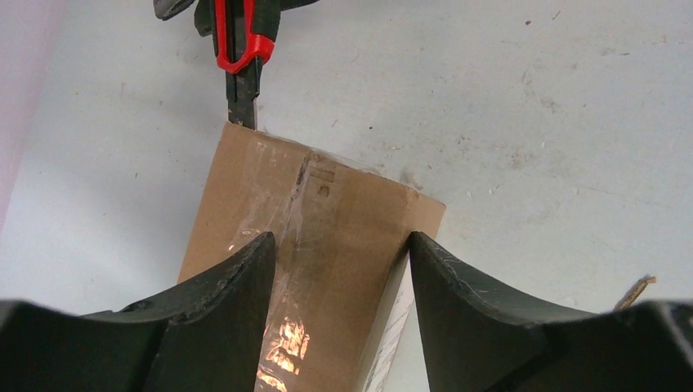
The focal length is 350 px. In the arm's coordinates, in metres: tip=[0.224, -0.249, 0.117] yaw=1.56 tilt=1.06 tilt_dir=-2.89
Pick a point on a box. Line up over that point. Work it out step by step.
Box: pixel (340, 214)
Where the gripper would land: (343, 238)
Offset right in the image: about 0.002 m
Offset up in the image: about 0.010 m
Image right, in the arm's axes = (cos(yaw), sin(yaw)) = (cos(1.56), sin(1.56)) = (0.011, 1.000)
Image up, in the arm's axes = (-sin(yaw), cos(yaw)) = (-1.000, 0.011)
Move = offset right * image right + offset up * image up = 0.002 * (0.011, 1.000) + 0.010 * (-1.000, 0.011) = (-0.010, 0.002) m
Goal = tip + move = (0.224, -0.249) + (-0.010, 0.002) = (0.214, -0.247) m
Length of the move = sqrt((-0.010)^2 + 0.002^2) = 0.010 m
Already lined up (within 0.02 m)? 0.010 < 0.02, so yes
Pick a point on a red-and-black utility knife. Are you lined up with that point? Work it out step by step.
Red-and-black utility knife: pixel (239, 20)
Where the gripper would land: (343, 238)
Offset right in the image: about -0.053 m
Offset up in the image: about 0.109 m
Image right, in the arm's axes = (cos(yaw), sin(yaw)) = (cos(1.56), sin(1.56)) = (0.011, 1.000)
Image up, in the arm's axes = (-sin(yaw), cos(yaw)) = (-1.000, 0.011)
Move = offset right * image right + offset up * image up = -0.053 * (0.011, 1.000) + 0.109 * (-1.000, 0.011) = (-0.110, -0.052) m
Goal = tip + move = (0.224, -0.249) + (-0.110, -0.052) = (0.114, -0.301) m
Length of the move = sqrt((-0.110)^2 + (-0.052)^2) = 0.122 m
Lined up (within 0.02 m)? 0.122 >= 0.02, so no
